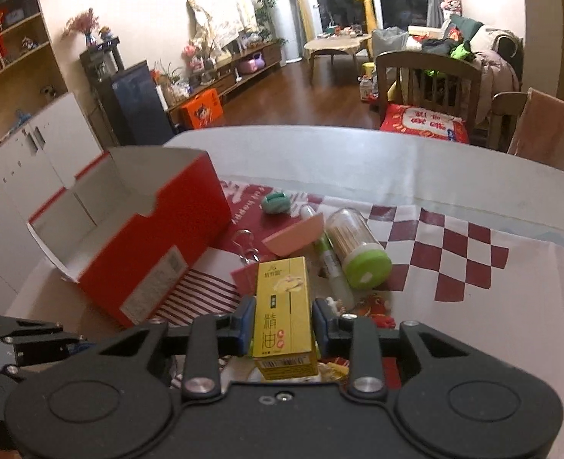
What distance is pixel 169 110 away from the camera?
92.53 inches

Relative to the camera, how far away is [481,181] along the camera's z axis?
35.1 centimetres

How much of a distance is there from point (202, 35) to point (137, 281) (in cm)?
346.9

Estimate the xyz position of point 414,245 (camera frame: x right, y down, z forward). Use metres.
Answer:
(0.142, 0.016, 0.283)

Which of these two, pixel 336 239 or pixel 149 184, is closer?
pixel 336 239

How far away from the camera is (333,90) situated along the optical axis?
281.0cm

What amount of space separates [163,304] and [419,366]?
0.306m

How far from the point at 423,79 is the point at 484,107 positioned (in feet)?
1.365

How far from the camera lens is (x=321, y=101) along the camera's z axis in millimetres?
2635

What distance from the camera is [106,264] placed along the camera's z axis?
0.763ft

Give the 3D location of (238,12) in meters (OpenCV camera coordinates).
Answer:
(-0.612, -2.994, 3.076)

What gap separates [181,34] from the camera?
2498 millimetres

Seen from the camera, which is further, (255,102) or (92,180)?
(255,102)

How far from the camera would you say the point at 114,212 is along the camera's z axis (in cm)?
48.0

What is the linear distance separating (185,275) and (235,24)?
13.188 feet

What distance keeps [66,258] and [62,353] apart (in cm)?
34.5

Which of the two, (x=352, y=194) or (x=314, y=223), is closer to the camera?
(x=314, y=223)

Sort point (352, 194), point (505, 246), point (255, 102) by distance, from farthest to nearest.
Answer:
point (255, 102) > point (352, 194) > point (505, 246)

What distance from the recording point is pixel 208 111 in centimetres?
266.1

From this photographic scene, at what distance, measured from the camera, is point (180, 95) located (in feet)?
8.108

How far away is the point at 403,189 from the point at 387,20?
15.568 feet

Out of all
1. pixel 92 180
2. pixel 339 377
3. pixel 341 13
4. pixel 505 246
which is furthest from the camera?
pixel 341 13

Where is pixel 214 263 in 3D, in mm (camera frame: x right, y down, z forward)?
(-82, 41, 340)
